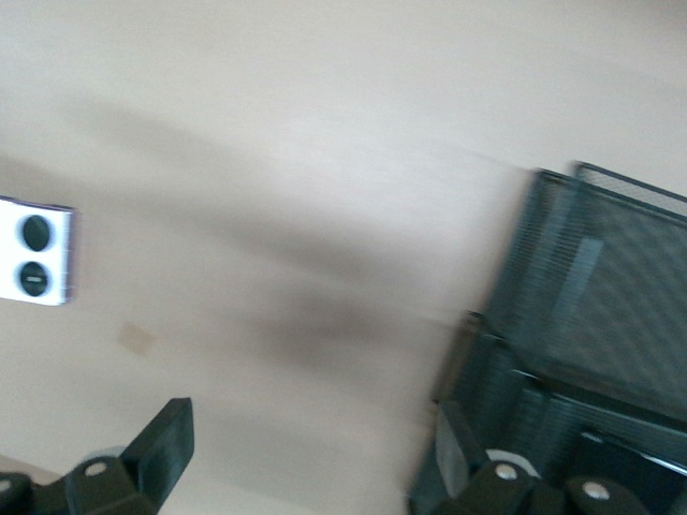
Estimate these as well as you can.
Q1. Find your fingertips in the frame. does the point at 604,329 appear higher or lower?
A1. Higher

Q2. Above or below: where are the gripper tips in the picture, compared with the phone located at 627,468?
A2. Above

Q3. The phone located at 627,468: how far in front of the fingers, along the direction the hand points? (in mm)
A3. 66 mm

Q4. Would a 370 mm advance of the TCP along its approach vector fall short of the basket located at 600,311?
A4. No

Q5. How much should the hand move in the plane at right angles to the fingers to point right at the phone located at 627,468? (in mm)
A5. Right: 175 mm and down: 70 mm

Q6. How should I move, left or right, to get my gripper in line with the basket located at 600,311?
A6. Right

